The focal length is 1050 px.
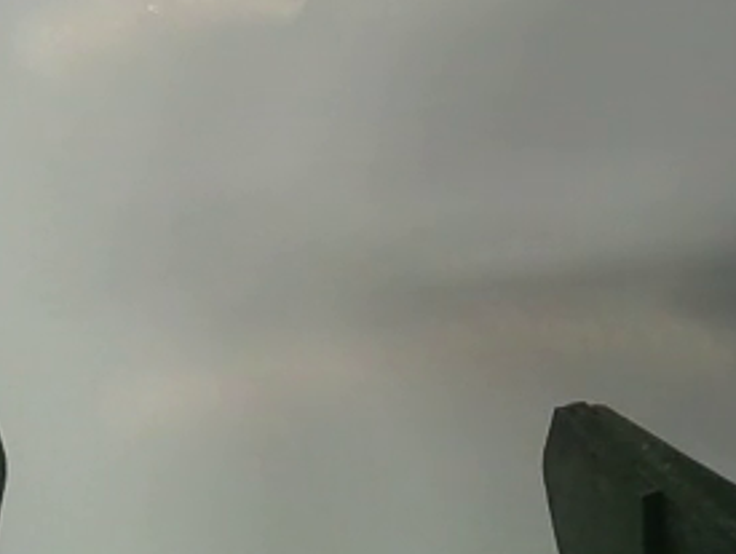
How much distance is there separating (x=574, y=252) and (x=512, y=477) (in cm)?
4.8

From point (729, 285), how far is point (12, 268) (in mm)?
182

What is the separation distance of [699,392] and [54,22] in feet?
0.527

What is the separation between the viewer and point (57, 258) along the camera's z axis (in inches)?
10.27

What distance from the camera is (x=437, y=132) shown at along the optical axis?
19.3cm

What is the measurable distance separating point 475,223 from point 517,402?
0.035 meters

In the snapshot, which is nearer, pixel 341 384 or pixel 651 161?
pixel 651 161

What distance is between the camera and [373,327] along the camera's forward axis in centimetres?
21.3

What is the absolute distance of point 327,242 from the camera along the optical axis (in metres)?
0.213

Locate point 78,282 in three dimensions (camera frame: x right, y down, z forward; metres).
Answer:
(-0.072, 0.001, 0.259)

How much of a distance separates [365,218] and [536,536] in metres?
0.071

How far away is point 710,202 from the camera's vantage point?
0.560 ft

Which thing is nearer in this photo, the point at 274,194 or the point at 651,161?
the point at 651,161

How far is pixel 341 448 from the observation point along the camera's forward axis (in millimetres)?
227

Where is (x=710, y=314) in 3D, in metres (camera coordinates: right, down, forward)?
(0.056, 0.006, 0.176)

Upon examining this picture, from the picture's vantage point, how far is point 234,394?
9.44 inches

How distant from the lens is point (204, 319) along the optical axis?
0.239 metres

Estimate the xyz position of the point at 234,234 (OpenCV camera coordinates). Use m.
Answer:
(-0.029, -0.009, 0.226)

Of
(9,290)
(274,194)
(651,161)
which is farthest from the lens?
(9,290)

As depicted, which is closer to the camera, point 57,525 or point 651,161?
point 651,161

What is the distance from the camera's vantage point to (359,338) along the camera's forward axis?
216 mm

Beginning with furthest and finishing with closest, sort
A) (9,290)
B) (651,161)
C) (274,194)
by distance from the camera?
(9,290) → (274,194) → (651,161)

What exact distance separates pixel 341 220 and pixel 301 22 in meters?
0.039
